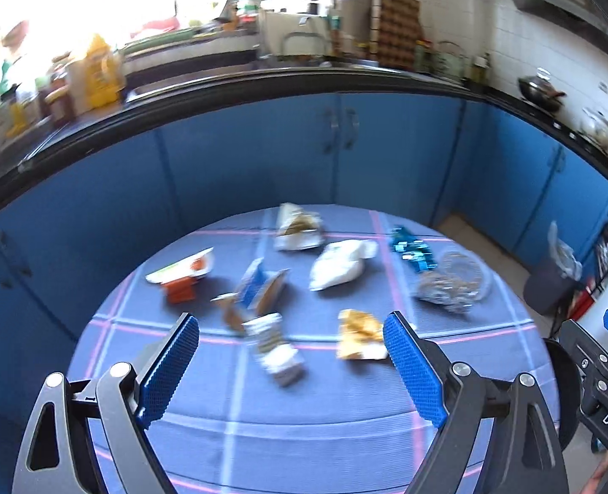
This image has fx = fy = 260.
Q1. What is the Euclidean distance between the spot at (198, 396) and the spot at (214, 137), in centimeters?
A1. 38.5

Q2. If you measured from the camera, how much farther would the spot at (426, 159) be than the spot at (198, 396), in centimeters?
A2. 67.4

Q3. camera to the spot at (214, 137) distance pls
Report lengths in centimeters.
A3. 39.6

Q4. Could you estimate how far the spot at (269, 319) is from the camera, in centimeters?
A4. 23.3

Q5. Guess how far the spot at (422, 403) is from the lens. Report lengths in centimeters.
A5. 7.0

Q6. is the spot at (161, 193) behind the spot at (341, 101) depth-wise
A6. No.

Q7. What's the length of the vector from the spot at (269, 319) to the spot at (341, 101), in centimeters?
A7. 48.6

